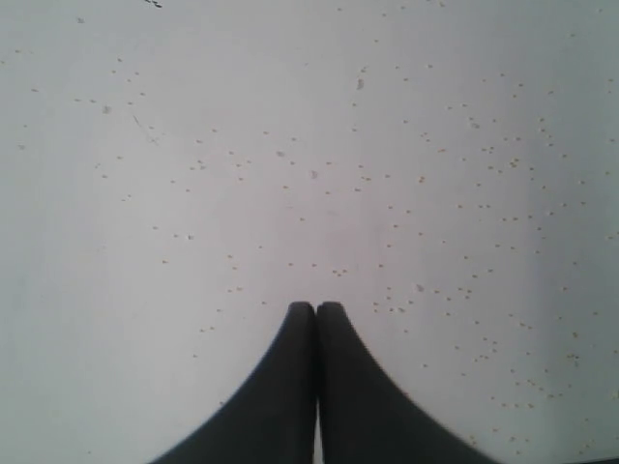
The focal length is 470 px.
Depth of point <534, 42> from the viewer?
It's 280 mm away.
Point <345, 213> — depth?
Somewhere near 283 mm.
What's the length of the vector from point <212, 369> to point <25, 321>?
Approximately 114 mm.
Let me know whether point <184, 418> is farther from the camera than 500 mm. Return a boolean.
false
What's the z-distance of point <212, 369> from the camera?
Depth: 286 mm.
